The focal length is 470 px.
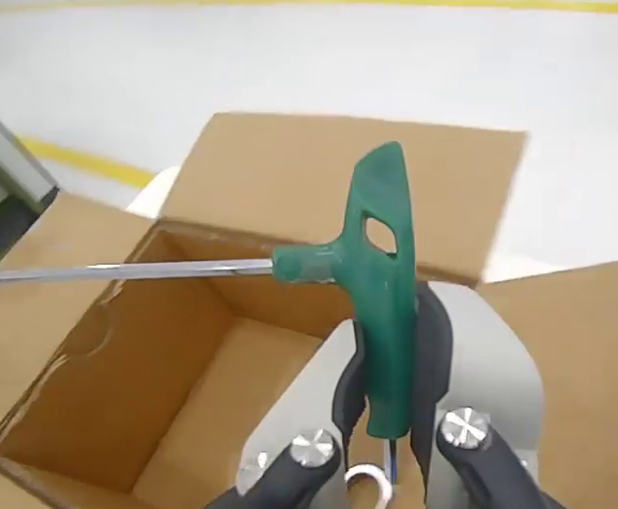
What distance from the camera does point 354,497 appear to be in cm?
37.7

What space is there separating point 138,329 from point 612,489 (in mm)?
408

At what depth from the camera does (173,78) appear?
2408 mm

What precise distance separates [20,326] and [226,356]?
0.19 meters

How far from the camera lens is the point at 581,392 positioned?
17.9 cm

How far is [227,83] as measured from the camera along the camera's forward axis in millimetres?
2221

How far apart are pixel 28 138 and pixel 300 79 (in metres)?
1.35

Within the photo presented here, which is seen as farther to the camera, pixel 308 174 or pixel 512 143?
pixel 308 174

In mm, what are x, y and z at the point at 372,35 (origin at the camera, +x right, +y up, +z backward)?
(272, 947, -2103)

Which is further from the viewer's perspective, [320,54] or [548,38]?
[320,54]

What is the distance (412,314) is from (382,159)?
0.04m

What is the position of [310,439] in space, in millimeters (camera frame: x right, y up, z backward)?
(-1, -34, -83)

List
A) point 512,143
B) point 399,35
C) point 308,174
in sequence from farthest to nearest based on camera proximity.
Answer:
1. point 399,35
2. point 308,174
3. point 512,143

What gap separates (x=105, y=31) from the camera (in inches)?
121.71

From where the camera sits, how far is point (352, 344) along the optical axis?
113mm

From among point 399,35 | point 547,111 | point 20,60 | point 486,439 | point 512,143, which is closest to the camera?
point 486,439

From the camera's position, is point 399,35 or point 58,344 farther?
point 399,35

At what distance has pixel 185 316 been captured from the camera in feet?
1.62

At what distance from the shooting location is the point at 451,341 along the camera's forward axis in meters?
0.10

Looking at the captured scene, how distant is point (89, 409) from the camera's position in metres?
0.42

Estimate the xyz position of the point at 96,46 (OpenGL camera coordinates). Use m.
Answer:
(-1.178, 1.163, -2.979)

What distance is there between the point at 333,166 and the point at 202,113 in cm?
185.9

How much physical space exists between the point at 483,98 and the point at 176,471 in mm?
1561
